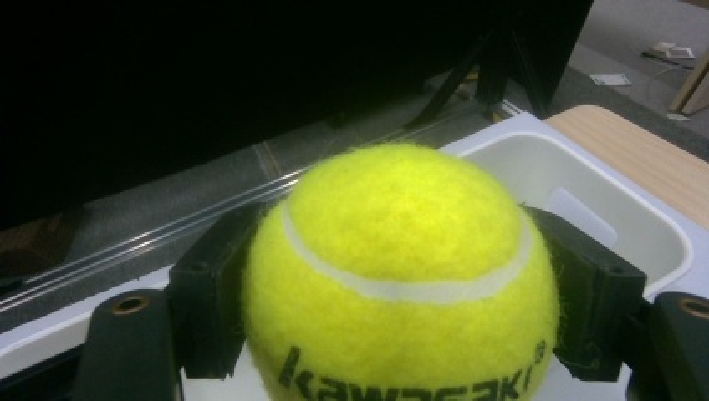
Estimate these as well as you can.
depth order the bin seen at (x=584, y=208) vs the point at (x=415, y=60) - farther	The point at (x=415, y=60).
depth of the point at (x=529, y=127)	13.4 inches.
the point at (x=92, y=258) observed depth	42.5 inches.
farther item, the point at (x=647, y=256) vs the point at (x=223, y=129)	The point at (x=223, y=129).
